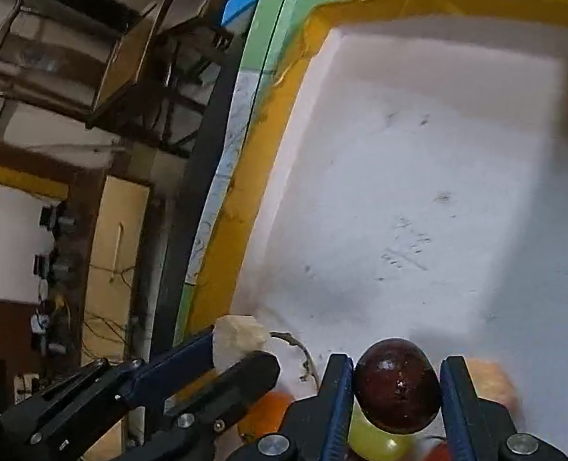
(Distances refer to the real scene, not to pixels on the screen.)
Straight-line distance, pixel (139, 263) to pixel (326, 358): 157.9 centimeters.
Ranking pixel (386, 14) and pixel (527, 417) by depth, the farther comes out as pixel (386, 14).
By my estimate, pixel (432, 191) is 17.1 centimeters from the camera.
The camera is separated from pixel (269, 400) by 18.5 centimeters.
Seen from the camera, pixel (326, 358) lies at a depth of 19.2 centimeters.
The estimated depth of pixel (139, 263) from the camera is 164.0 centimeters.
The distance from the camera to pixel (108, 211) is 153.9 centimeters.
